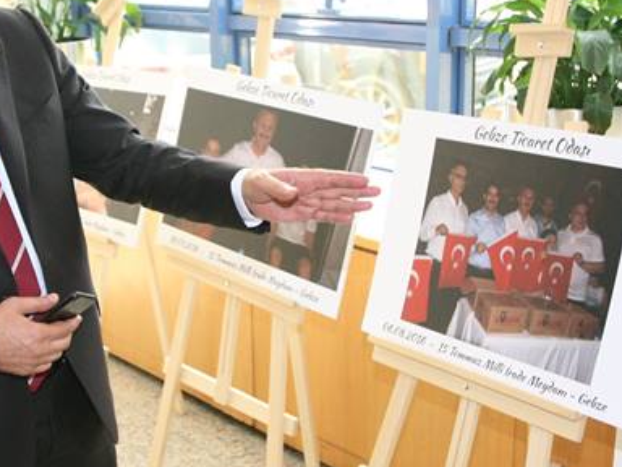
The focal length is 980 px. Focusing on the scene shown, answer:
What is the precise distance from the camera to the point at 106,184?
6.13ft

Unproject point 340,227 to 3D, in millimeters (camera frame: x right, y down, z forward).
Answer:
(63, -13, 2198)

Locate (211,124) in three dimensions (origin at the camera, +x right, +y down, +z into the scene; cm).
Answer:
(-26, -28, 248)

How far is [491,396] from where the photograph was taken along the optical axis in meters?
1.91

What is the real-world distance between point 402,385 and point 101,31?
9.44ft

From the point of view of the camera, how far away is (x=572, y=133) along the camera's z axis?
70.8 inches

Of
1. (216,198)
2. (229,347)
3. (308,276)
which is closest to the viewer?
(216,198)

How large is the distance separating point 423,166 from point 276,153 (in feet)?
1.37

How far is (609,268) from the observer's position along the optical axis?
5.74 ft

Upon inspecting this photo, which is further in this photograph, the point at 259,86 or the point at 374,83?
the point at 374,83

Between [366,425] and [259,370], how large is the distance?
49cm

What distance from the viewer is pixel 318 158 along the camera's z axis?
2191 mm

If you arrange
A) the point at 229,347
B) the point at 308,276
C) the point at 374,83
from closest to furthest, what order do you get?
the point at 308,276
the point at 229,347
the point at 374,83

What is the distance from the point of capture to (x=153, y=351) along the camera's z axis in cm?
377

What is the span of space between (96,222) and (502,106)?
4.27ft

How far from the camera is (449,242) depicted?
1963 mm

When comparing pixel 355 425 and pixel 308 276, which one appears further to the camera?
pixel 355 425

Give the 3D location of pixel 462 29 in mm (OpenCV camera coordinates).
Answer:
(479, -652, 3205)

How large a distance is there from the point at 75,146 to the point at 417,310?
752mm

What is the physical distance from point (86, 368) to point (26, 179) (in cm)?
35

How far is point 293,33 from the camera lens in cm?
371

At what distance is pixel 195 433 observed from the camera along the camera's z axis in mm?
3416

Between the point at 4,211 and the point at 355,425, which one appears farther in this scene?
the point at 355,425
